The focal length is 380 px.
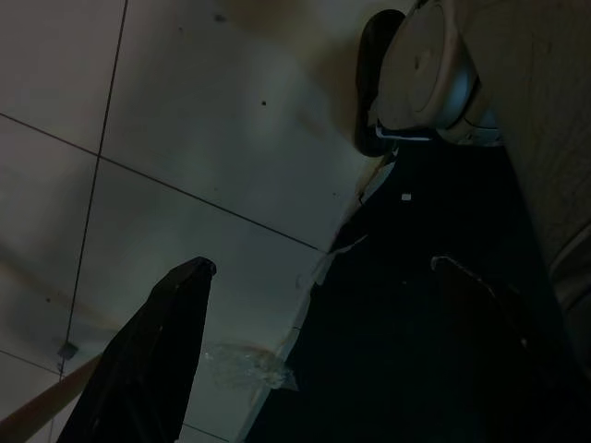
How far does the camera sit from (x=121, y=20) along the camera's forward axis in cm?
56.1

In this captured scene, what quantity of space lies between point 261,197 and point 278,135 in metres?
0.12

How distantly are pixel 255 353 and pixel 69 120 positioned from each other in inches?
22.10

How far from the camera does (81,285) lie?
79.4cm

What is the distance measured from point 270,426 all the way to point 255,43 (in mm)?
793

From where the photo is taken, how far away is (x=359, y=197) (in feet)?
2.08

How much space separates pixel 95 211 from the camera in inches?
27.94

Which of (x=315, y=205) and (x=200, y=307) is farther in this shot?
(x=315, y=205)

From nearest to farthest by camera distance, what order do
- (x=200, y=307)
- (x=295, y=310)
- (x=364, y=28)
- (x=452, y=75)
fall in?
(x=200, y=307) → (x=452, y=75) → (x=364, y=28) → (x=295, y=310)

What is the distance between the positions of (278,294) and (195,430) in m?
0.45

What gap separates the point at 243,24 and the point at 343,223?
1.139ft

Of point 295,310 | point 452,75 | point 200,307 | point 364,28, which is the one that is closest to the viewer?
point 200,307

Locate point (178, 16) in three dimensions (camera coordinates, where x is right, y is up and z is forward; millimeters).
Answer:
(-177, 303, 546)

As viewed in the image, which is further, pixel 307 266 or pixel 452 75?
pixel 307 266

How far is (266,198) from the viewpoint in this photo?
663 mm

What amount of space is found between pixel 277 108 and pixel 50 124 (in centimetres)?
39.6

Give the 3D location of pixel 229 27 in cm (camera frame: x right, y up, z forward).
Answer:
(-10.3, 28.6, 54.5)

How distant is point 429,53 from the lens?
212 millimetres

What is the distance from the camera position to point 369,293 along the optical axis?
722mm

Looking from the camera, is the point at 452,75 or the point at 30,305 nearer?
the point at 452,75

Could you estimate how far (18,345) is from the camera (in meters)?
0.87

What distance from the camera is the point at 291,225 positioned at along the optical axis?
0.68m

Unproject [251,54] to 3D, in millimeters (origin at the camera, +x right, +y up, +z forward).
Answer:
(-72, 251, 559)
